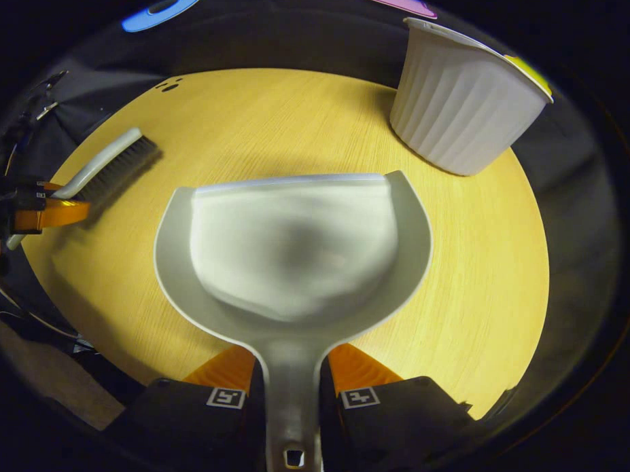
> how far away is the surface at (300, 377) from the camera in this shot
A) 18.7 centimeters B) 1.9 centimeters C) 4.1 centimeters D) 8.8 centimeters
D
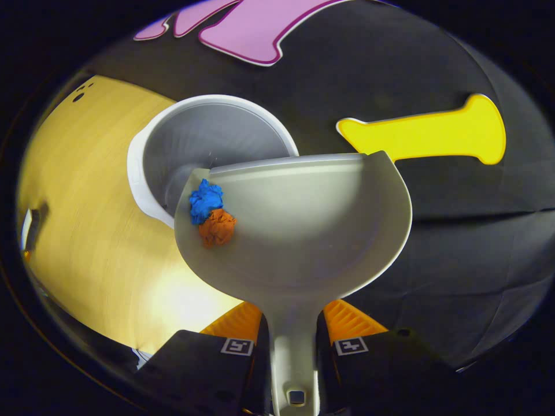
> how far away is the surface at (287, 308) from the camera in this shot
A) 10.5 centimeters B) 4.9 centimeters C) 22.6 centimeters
A
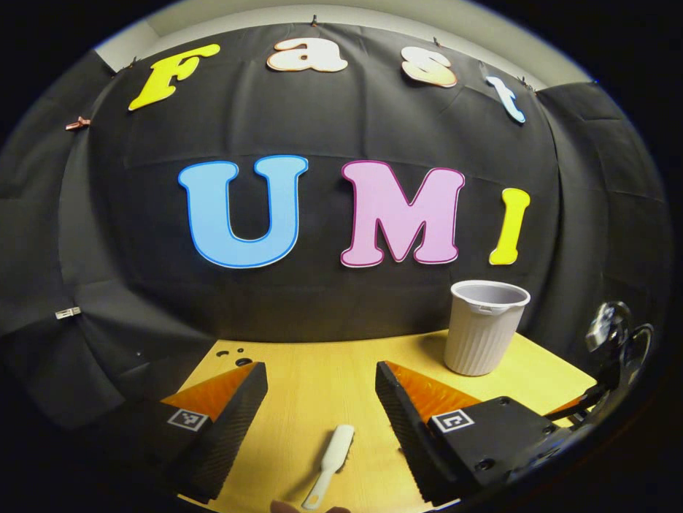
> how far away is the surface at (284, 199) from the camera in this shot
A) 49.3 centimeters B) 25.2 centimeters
A
